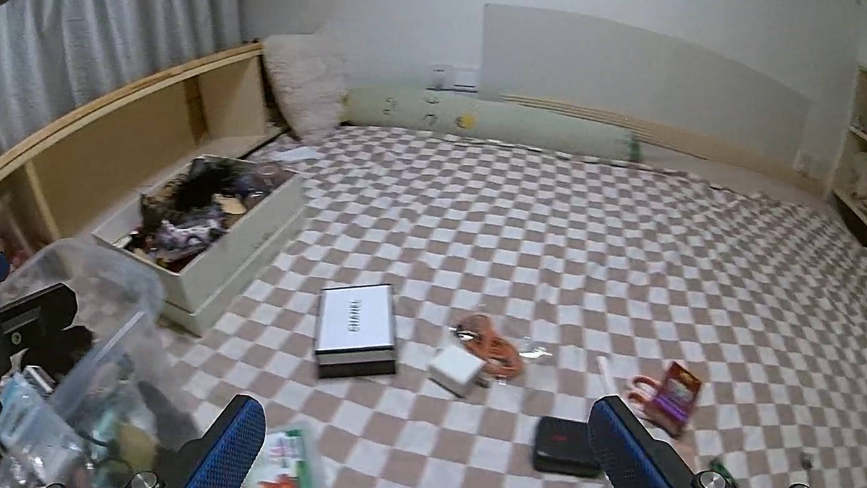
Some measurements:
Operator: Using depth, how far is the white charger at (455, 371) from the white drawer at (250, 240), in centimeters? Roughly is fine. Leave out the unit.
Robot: 35
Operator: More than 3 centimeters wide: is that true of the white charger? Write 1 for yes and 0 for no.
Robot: 1
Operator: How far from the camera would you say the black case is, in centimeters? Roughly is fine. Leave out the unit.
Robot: 33
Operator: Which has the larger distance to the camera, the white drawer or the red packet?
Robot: white drawer
